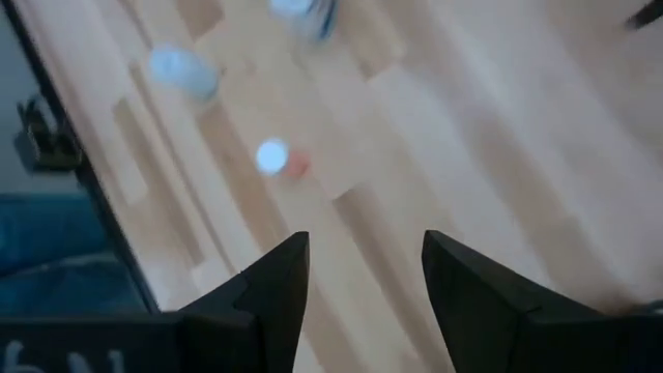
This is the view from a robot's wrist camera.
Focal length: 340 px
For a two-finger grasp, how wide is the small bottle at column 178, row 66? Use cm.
3.7 centimetres
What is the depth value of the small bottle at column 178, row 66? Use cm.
30.4 centimetres
